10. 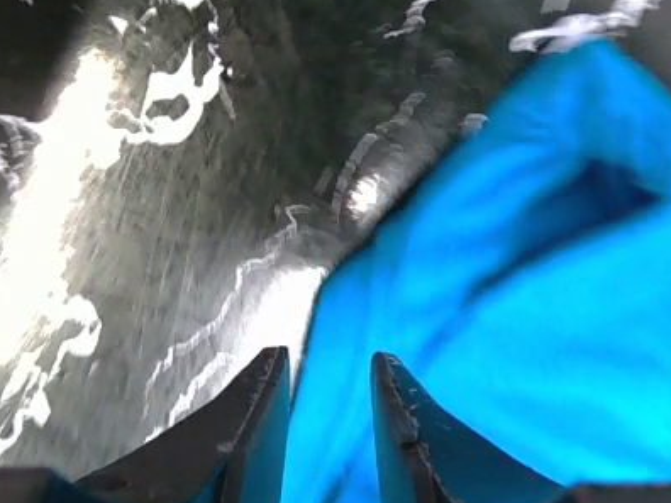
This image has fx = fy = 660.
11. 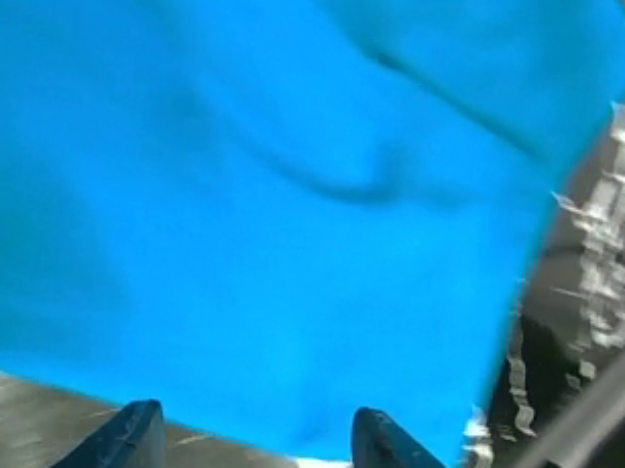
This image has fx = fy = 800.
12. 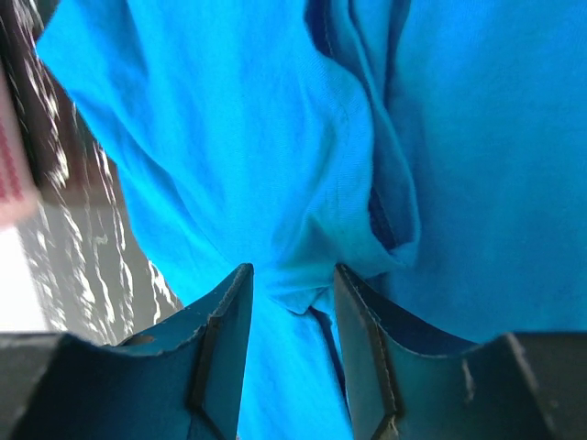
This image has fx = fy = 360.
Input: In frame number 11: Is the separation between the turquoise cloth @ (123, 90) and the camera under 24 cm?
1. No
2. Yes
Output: 2. Yes
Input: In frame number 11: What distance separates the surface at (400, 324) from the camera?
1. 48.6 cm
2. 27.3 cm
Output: 2. 27.3 cm
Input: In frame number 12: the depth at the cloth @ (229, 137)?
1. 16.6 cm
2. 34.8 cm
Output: 1. 16.6 cm
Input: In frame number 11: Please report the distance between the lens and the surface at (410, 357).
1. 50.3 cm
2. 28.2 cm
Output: 2. 28.2 cm
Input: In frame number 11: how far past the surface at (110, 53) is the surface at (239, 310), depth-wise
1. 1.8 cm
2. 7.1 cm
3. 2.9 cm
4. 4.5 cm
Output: 4. 4.5 cm
